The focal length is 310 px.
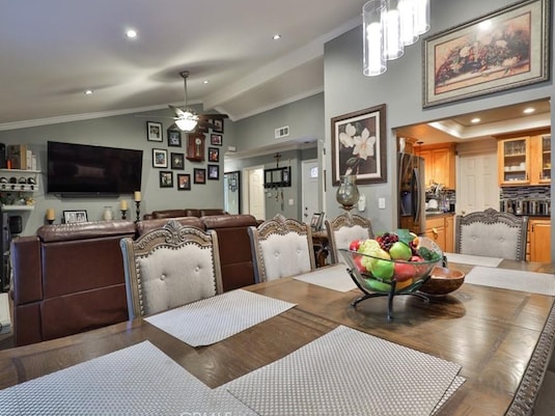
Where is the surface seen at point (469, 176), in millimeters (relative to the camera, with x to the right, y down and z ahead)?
(3534, -575, 5828)

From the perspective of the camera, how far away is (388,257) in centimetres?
115

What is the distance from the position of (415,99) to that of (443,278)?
2.48m

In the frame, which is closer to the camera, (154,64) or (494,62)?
(494,62)

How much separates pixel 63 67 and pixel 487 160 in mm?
6559

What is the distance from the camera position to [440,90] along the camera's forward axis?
9.89 feet

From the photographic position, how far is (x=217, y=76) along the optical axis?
5.10 m

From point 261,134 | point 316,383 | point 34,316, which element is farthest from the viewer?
point 261,134

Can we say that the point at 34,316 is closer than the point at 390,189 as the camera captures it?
Yes

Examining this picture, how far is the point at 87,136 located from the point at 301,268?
17.7ft

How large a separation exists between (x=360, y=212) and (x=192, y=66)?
313 cm

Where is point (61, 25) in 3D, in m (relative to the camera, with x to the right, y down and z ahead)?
(-1.79, -1.51, 2.46)

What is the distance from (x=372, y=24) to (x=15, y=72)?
11.4 ft

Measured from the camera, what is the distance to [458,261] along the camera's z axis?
6.82 ft

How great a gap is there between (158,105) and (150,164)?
4.03 ft

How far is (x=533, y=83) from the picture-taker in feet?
8.19

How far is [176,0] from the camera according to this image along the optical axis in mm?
2625

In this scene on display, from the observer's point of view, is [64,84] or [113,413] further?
[64,84]

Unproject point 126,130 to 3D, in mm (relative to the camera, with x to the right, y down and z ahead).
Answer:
(-3006, -1539, 5959)

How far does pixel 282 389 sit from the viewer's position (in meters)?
0.68

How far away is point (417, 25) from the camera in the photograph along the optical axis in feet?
5.45

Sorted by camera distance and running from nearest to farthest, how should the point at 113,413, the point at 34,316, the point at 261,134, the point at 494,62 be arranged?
the point at 113,413 < the point at 34,316 < the point at 494,62 < the point at 261,134

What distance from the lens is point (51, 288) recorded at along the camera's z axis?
2236 mm
